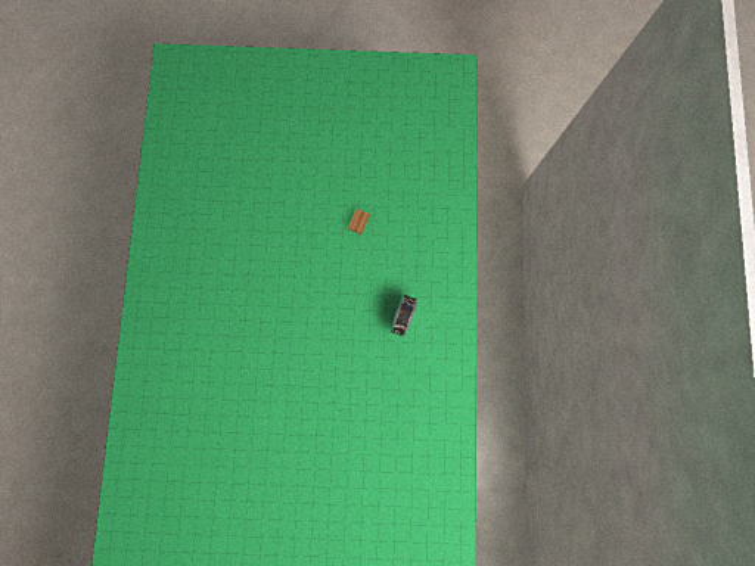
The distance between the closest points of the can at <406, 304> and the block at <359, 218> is 17.1cm.
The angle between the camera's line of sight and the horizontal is 80 degrees.
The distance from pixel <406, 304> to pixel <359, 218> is 23.4cm.
